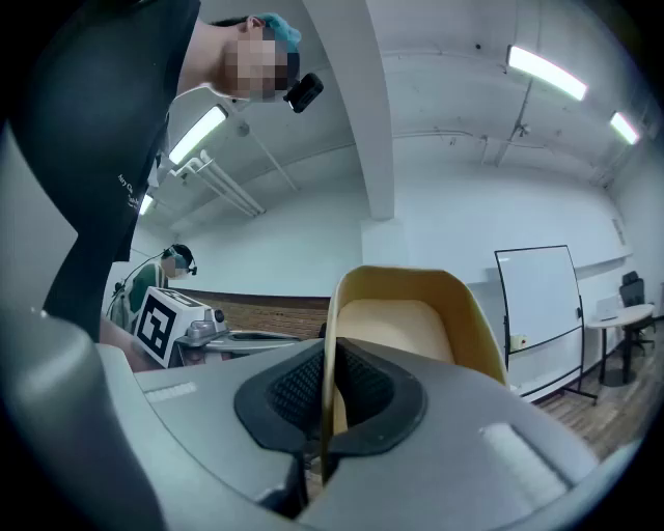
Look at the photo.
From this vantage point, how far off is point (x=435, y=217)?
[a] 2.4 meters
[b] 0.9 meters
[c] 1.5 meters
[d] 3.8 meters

c

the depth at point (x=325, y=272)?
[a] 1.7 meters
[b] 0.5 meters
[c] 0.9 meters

a

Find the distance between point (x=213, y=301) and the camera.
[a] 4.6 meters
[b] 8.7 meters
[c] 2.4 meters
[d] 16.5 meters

c

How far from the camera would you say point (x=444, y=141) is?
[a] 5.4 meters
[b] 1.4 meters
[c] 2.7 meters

b

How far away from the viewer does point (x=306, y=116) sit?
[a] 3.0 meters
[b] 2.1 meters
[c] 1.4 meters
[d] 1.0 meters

c

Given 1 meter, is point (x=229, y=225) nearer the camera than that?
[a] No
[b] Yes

a

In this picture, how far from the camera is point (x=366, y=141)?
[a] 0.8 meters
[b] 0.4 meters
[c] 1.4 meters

a

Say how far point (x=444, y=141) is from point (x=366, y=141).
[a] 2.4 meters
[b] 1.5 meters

b

